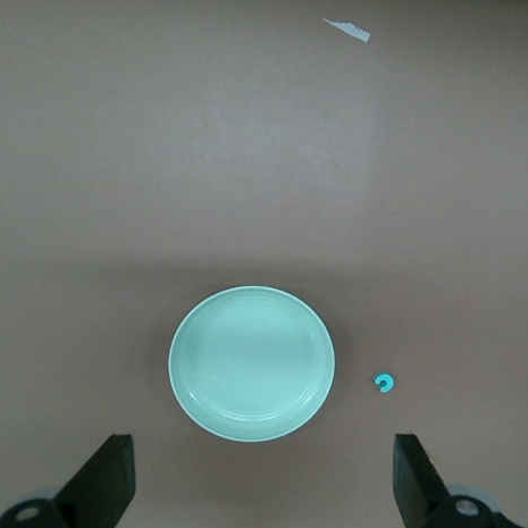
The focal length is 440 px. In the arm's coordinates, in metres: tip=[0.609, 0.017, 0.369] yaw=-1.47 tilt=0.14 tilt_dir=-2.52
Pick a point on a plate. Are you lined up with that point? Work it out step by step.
Plate: pixel (252, 354)
Spot straight below the gripper: (262, 264)
Error right in the picture ≈ -0.015 m
Error up in the picture ≈ -0.112 m
Picture right, in the arm's axes = (cos(yaw), sin(yaw)) = (cos(-1.47), sin(-1.47)) = (0.101, -0.995)
Picture up, in the arm's axes = (-sin(yaw), cos(yaw)) = (0.995, 0.101)
Move = error right · picture right + error up · picture up = -0.015 · (0.101, -0.995) + (-0.112) · (0.995, 0.101) = (-0.113, 0.004) m
Goal = tip + move = (0.609, 0.017) + (-0.113, 0.004) = (0.496, 0.021) m
Distance to move = √((-0.113)² + 0.004²) = 0.113 m
Lined up (within 0.02 m)? 0.113 ≥ 0.02, so no
